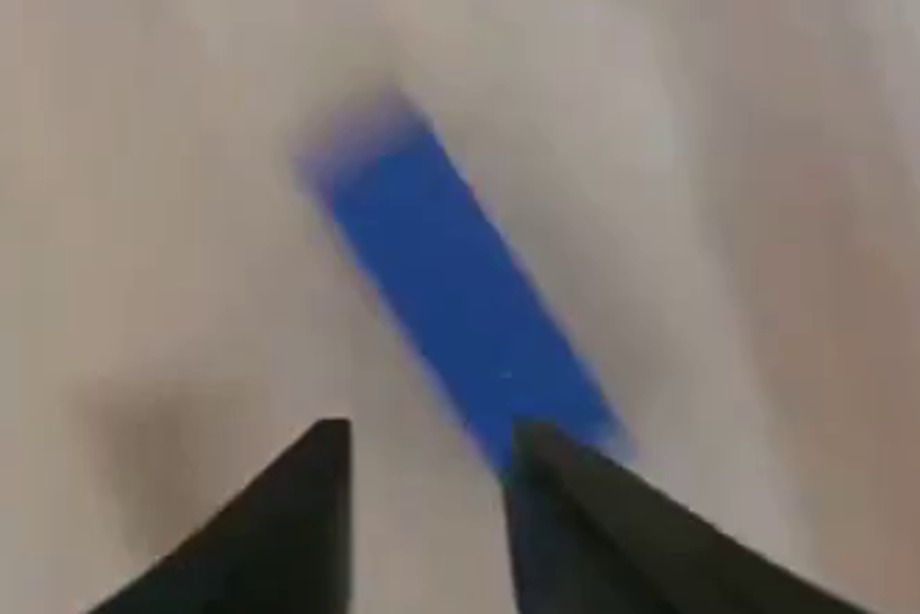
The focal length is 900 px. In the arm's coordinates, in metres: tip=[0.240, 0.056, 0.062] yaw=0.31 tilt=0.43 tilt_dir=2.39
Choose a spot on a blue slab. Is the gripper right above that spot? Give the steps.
Blue slab: at (460, 315)
Going straight down, the gripper lands at: (476, 400)
Offset right in the image: about -0.003 m
Offset up in the image: about 0.018 m
Image right, in the arm's axes = (cos(yaw), sin(yaw)) = (cos(0.31), sin(0.31)) = (0.952, 0.305)
Image up, in the arm's axes = (-sin(yaw), cos(yaw)) = (-0.305, 0.952)
Move = offset right * image right + offset up * image up = -0.003 * (0.952, 0.305) + 0.018 * (-0.305, 0.952) = (-0.008, 0.016) m
Goal = tip + move = (0.240, 0.056) + (-0.008, 0.016) = (0.232, 0.072) m
Distance to move = sqrt((-0.008)^2 + 0.016^2) = 0.018 m
Lined up (within 0.02 m)? 0.018 < 0.02, so yes
